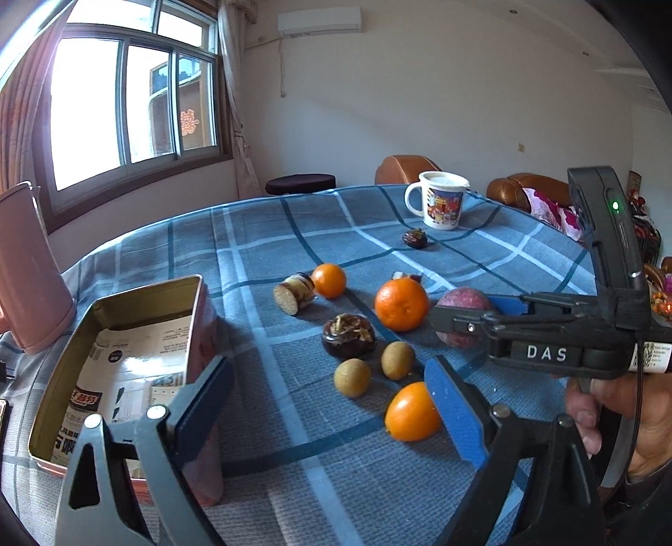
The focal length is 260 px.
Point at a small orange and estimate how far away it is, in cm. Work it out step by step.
Location: (327, 277)
Endpoints: (324, 263), (334, 297)
Size in pixels = √((334 − 324)² + (297 − 263)²) = 35 px
Actual size ≈ 3.7 cm
Depth = focal length × actual size / size in pixels = 260 × 3.7 / 35 = 27.5 cm
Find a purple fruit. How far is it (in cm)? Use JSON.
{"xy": [465, 296], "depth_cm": 16.9}
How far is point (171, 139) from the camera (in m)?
1.34
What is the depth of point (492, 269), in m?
0.32
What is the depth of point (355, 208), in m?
0.46
